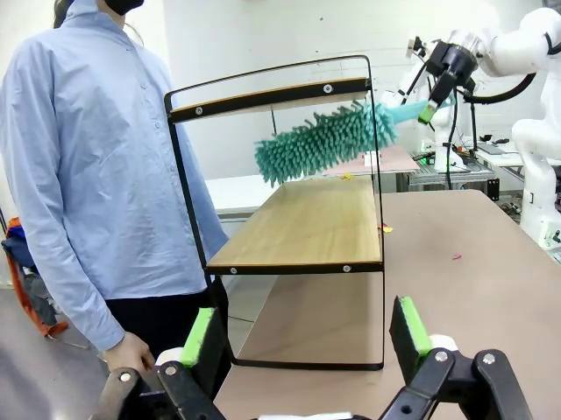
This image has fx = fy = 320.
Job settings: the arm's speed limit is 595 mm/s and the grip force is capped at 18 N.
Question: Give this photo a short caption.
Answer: Robot arm dusting a small rack

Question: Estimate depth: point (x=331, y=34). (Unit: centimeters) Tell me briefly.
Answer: The picture puts point (x=331, y=34) at a depth of 291.9 cm.

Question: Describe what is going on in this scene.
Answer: A robot arm holds a fluffy teal duster inside a small rack with a black frame and wooden boards. A person in a light blue shirt stands beside the rack at a brown-topped table. Another white robot arm and some equipment are in the background, and the camera's own gripper shows at the bottom.

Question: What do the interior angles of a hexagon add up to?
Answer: The interior angles of a hexagon add up to 720 degrees.

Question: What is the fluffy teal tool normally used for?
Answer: Wiping away dust

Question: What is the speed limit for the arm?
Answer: 595 mm/s

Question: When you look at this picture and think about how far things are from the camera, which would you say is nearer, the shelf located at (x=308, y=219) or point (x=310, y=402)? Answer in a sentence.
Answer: The shelf located at (x=308, y=219) and point (x=310, y=402) differ in depth, and the closer of them is point (x=310, y=402).

